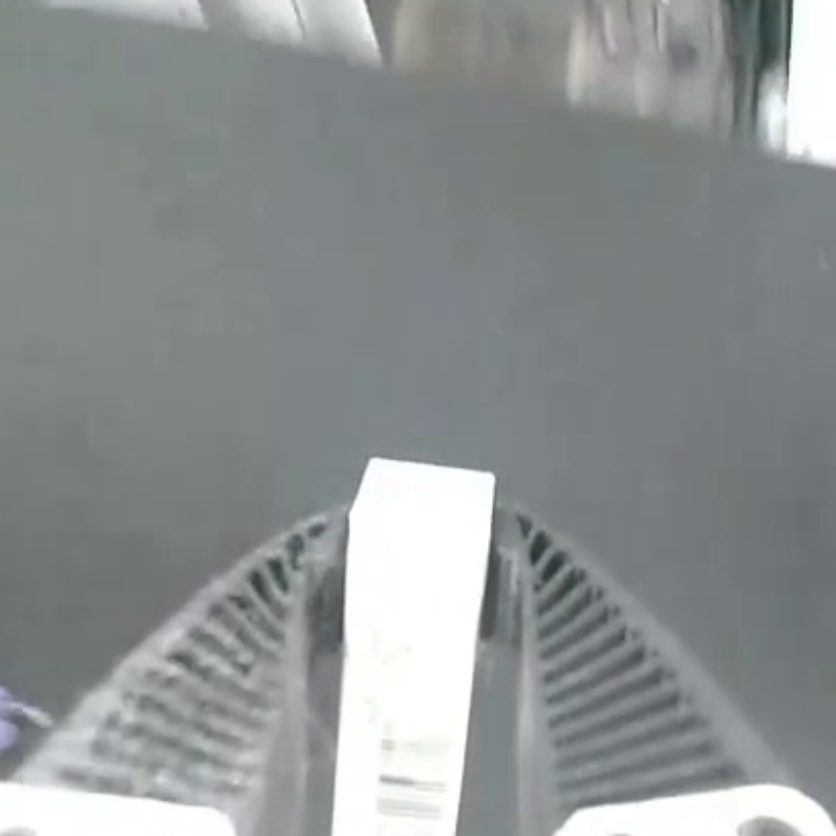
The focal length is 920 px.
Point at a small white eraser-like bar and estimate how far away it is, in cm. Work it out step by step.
Location: (391, 716)
Endpoints: (345, 673), (471, 684)
Size in the image = √((471 − 345)² + (684 − 673)²) = 126 px
True size ≈ 1.6 cm
Distance from the camera = focal length × true size ÷ size in the image = 920 × 1.6 ÷ 126 = 11.7 cm
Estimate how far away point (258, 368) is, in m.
0.310
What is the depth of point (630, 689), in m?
0.097
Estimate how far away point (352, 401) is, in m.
0.310
